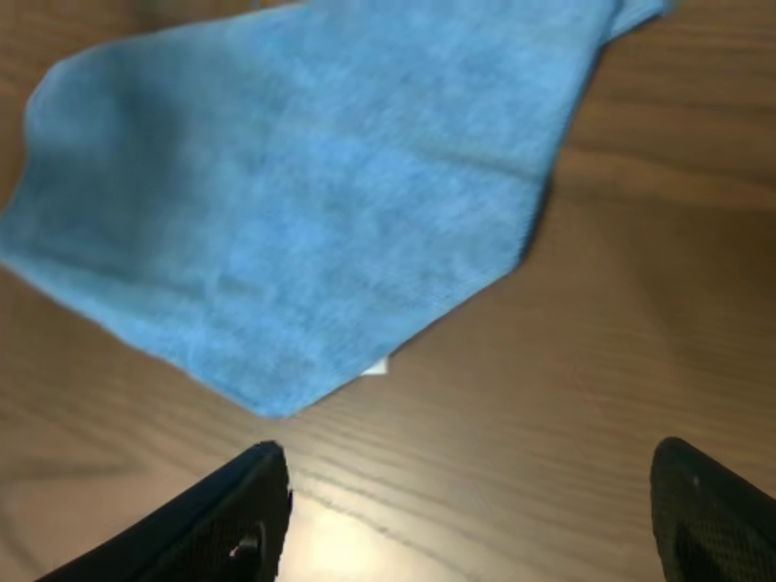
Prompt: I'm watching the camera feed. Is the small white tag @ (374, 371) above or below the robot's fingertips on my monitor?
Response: The small white tag @ (374, 371) appears above the robot's fingertips in the camera image.

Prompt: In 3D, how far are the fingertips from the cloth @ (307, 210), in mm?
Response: Something like 205 mm.

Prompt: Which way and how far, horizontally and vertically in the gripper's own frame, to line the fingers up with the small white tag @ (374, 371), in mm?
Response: Go 43 mm to the left and 69 mm down.

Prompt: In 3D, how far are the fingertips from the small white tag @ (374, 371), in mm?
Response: Something like 163 mm.

